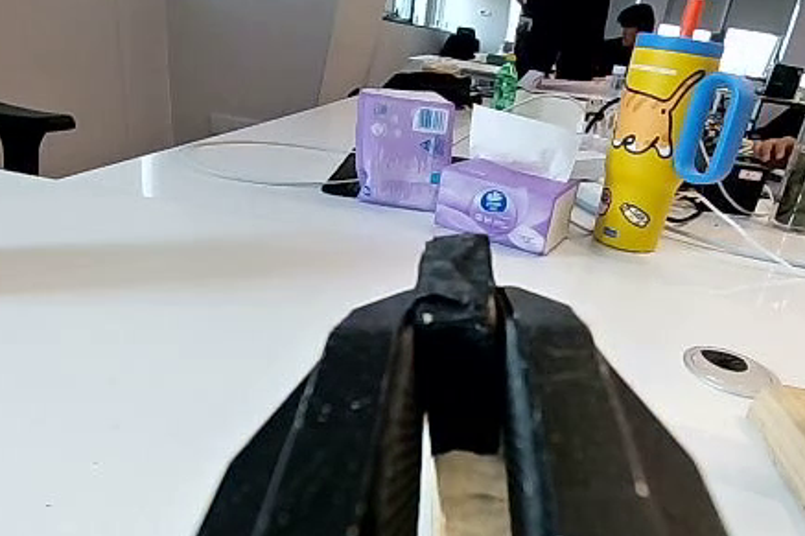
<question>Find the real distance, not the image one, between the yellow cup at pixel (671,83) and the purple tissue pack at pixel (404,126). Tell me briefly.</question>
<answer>It's about 24.8 centimetres.</answer>
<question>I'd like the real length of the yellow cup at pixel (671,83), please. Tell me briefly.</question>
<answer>Around 18.9 centimetres long.</answer>
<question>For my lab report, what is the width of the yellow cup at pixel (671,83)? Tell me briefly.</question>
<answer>Approximately 10.8 centimetres.</answer>
